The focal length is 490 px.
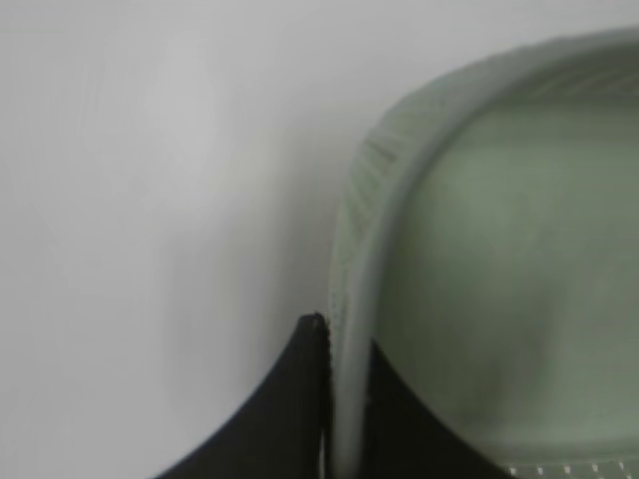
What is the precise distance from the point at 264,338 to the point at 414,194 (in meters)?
0.102

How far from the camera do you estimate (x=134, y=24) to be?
0.663 ft

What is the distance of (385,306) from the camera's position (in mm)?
179

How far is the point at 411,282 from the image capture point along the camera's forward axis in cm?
17.8

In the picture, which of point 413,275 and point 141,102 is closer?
point 413,275

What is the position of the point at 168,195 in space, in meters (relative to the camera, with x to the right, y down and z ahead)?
(-0.067, -0.013, 0.214)

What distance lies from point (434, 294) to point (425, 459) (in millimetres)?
118

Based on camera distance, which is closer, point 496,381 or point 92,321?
point 496,381

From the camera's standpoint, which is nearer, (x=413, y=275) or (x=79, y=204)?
(x=413, y=275)

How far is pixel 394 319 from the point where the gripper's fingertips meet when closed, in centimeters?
6.5

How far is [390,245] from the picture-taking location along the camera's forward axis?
0.176m

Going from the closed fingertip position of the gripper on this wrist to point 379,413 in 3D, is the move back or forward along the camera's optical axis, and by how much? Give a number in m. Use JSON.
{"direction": "back", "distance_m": 0.043}

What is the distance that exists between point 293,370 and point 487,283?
0.368ft

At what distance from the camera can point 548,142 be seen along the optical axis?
0.174m

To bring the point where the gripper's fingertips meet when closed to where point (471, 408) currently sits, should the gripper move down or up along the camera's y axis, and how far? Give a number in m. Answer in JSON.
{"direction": "down", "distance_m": 0.037}

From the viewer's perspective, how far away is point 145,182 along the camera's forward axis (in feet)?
0.699

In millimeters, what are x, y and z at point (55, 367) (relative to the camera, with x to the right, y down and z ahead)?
(-122, 65, 227)

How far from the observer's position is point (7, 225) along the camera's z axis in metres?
0.215

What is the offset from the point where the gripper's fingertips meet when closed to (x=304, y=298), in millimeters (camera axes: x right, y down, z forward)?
(-11, 1, 104)

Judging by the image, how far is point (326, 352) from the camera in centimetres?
10.5

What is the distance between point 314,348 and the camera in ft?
0.324

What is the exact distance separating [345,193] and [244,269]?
0.058m

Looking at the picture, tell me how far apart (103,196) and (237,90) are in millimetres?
74

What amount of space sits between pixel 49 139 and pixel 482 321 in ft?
0.627

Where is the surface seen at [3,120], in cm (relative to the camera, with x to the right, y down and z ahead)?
(-13.4, -4.4, 20.7)
